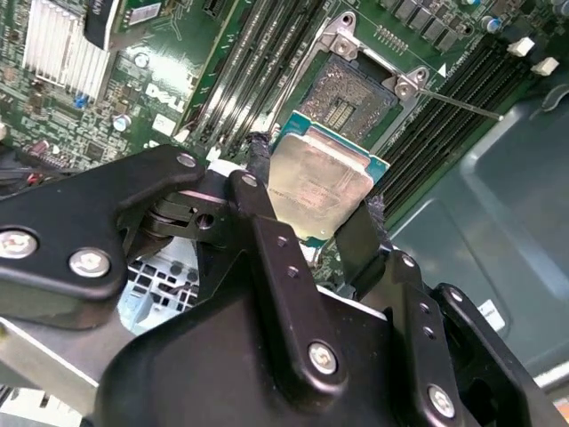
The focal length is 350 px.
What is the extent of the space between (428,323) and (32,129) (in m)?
0.27

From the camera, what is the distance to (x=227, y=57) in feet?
0.67

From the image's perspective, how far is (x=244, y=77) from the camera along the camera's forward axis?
21.4cm

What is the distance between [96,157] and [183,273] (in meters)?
0.13

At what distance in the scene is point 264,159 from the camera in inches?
5.23

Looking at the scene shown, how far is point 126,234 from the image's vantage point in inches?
3.39

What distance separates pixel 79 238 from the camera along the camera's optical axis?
64 millimetres

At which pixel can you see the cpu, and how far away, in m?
(321,178), 0.141 m

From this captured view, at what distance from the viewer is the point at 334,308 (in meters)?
0.09

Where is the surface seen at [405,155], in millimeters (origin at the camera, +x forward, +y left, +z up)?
(241, -84, 39)

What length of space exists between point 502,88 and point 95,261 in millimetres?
242

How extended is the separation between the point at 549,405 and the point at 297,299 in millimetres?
70

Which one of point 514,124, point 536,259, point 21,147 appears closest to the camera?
point 536,259

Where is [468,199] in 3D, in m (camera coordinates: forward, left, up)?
(0.223, -0.118, 0.008)

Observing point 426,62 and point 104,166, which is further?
point 426,62

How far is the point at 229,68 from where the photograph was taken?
211 mm

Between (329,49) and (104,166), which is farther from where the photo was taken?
(329,49)

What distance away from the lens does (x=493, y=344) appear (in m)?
0.10

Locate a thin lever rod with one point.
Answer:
(461, 106)
